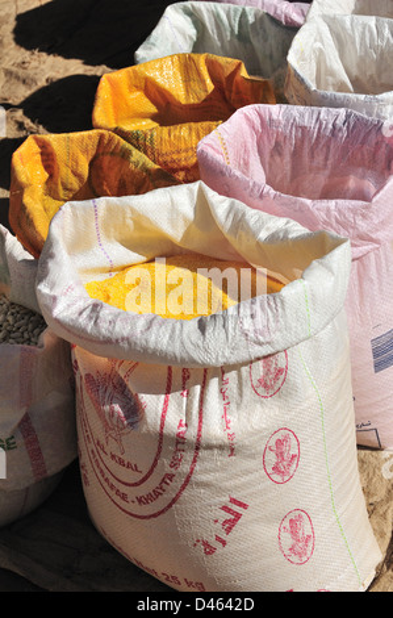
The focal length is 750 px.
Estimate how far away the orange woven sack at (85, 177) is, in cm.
174.1
